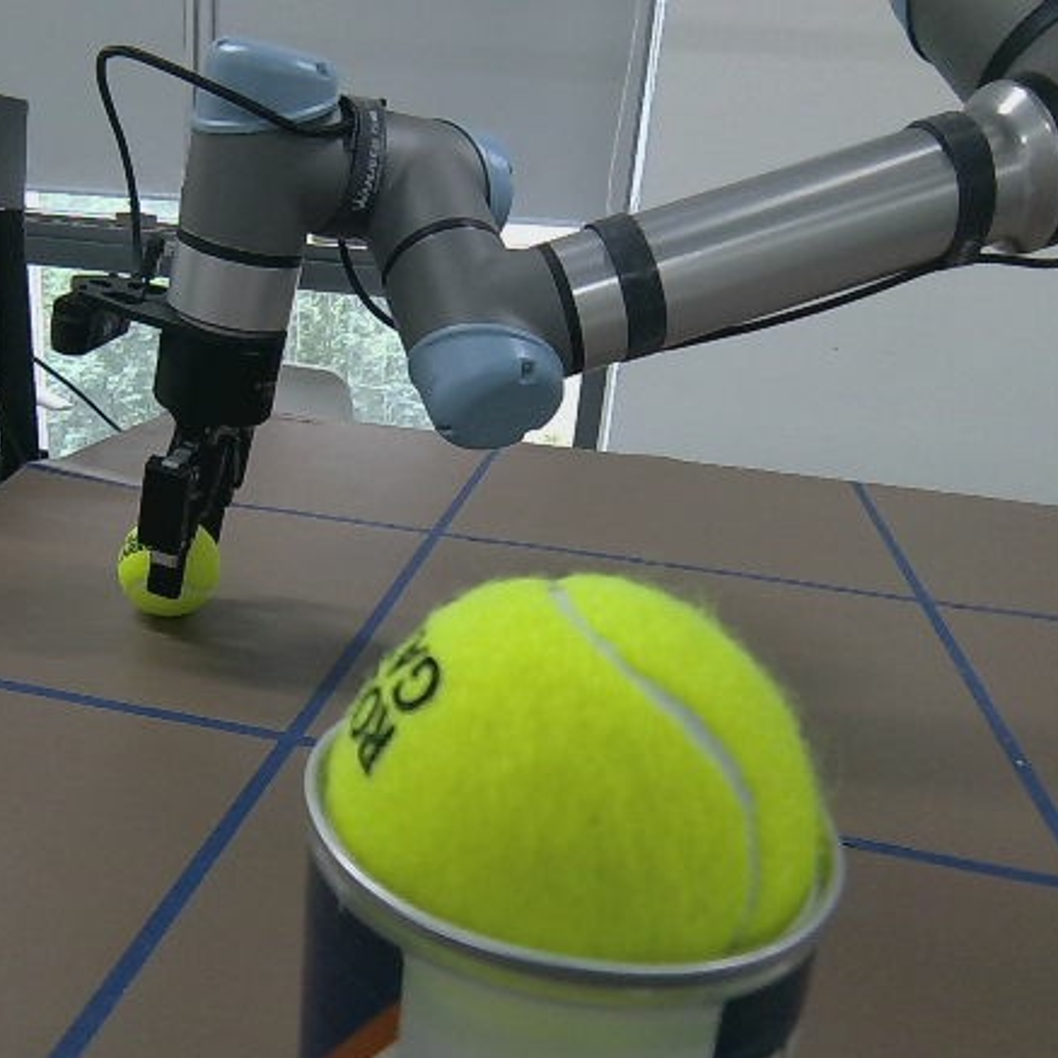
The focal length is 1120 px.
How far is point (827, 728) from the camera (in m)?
0.674
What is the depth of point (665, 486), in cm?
117.7
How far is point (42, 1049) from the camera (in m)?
0.389
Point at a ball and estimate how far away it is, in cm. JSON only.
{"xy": [571, 771], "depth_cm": 13.3}
